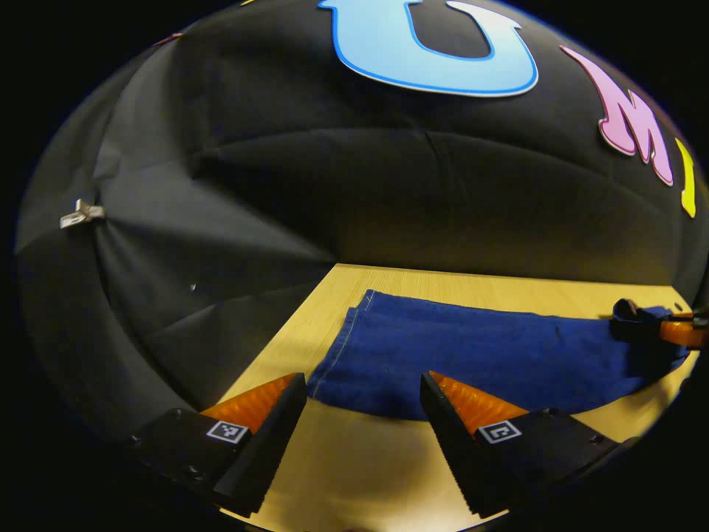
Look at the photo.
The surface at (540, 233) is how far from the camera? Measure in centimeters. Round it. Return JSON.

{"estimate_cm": 30}

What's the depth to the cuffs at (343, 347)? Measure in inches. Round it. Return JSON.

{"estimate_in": 10}

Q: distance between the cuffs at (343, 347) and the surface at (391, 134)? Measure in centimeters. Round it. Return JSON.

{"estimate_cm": 31}

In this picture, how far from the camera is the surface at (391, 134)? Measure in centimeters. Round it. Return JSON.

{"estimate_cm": 26}

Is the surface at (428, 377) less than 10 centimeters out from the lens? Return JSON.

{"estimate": false}

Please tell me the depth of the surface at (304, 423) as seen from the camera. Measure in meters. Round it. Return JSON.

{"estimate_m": 0.17}

